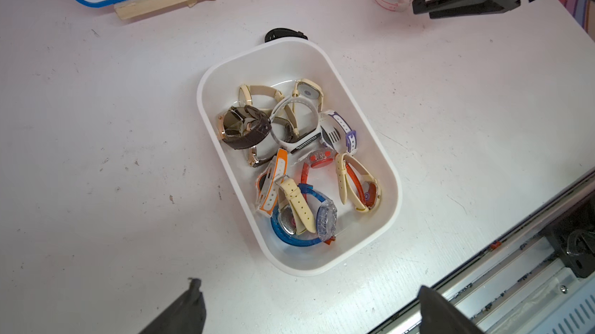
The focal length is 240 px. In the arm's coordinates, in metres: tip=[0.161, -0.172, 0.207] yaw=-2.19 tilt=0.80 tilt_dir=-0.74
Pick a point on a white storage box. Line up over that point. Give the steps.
White storage box: pixel (287, 60)
Going straight down, the gripper lands at: (290, 276)
Gap right in the picture ≈ -0.008 m
Gap up in the picture ≈ 0.249 m
Picture right, in the arm's axes = (cos(yaw), sin(yaw)) = (cos(-2.19), sin(-2.19)) = (-0.580, -0.814)
Picture up, in the arm's axes = (-sin(yaw), cos(yaw)) = (0.814, -0.580)
Move = gap right * picture right + gap up * picture up = -0.008 * (-0.580, -0.814) + 0.249 * (0.814, -0.580) = (0.207, -0.138) m
New position = tip + move = (0.161, -0.172) + (0.207, -0.138) = (0.368, -0.310) m
Distance to move = sqrt(0.207^2 + (-0.138)^2) = 0.249 m
Lined up already (within 0.02 m)? 0.249 >= 0.02, so no
